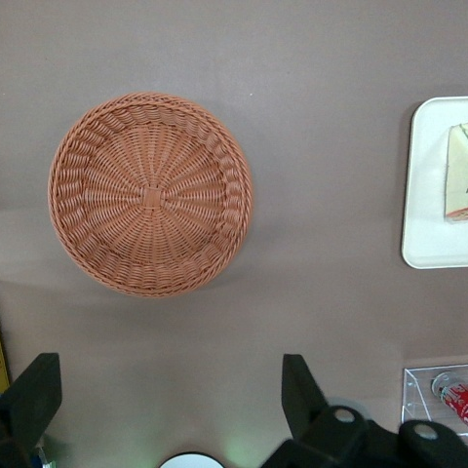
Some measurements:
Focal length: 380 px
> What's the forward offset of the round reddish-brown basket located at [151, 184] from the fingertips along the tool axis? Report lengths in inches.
16.9
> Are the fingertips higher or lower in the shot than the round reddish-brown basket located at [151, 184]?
lower
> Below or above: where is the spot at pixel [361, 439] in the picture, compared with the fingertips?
below
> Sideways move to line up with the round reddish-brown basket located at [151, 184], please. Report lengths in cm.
left: 6.3
